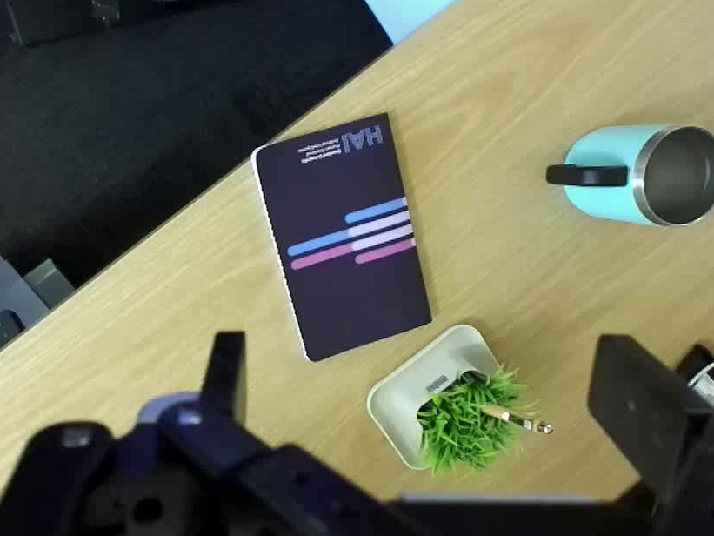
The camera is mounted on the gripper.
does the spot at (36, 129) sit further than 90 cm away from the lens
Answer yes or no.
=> yes
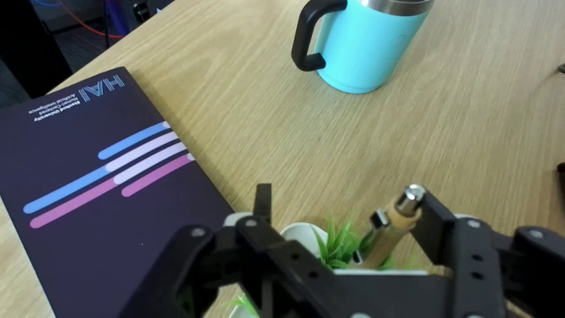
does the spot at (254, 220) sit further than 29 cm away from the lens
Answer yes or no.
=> no
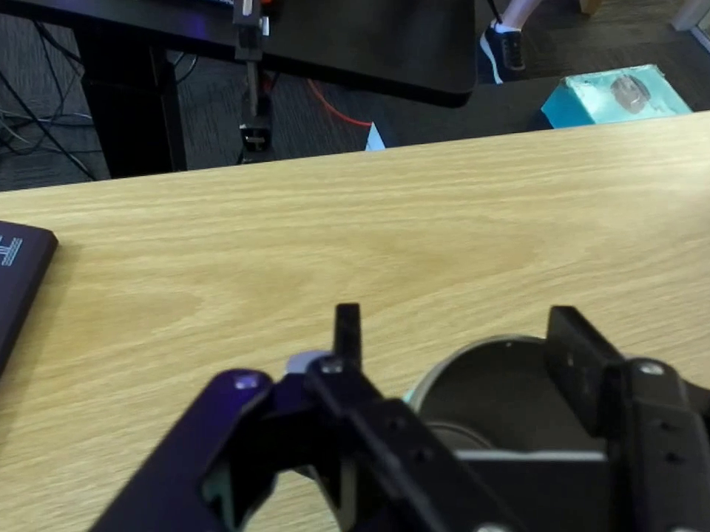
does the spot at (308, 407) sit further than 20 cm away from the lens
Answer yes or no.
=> no
